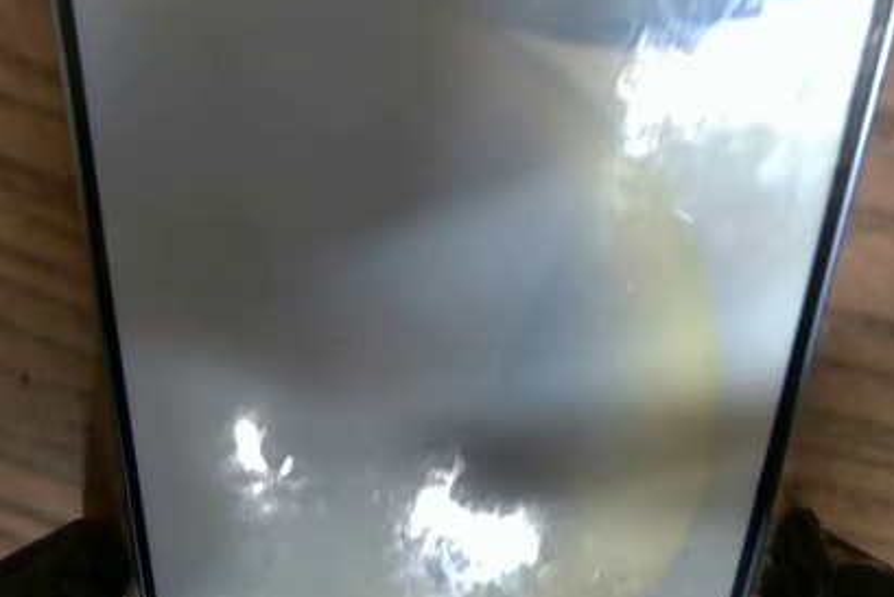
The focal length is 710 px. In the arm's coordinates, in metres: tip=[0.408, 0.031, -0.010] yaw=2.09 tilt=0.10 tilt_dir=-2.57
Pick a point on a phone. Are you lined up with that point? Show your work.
Phone: at (468, 134)
Spot straight below the gripper: (447, 558)
Error right in the image ≈ 0.001 m
Error up in the image ≈ 0.057 m
Image right, in the arm's axes = (cos(yaw), sin(yaw)) = (cos(2.09), sin(2.09)) = (-0.496, 0.868)
Image up, in the arm's axes = (-sin(yaw), cos(yaw)) = (-0.868, -0.496)
Move = error right × image right + error up × image up = 0.001 × (-0.496, 0.868) + 0.057 × (-0.868, -0.496) = (-0.050, -0.027) m
Goal = tip + move = (0.408, 0.031) + (-0.050, -0.027) = (0.358, 0.004) m
Distance to move = √((-0.050)² + (-0.027)²) = 0.057 m
Lined up (within 0.02 m)? 0.057 ≥ 0.02, so no
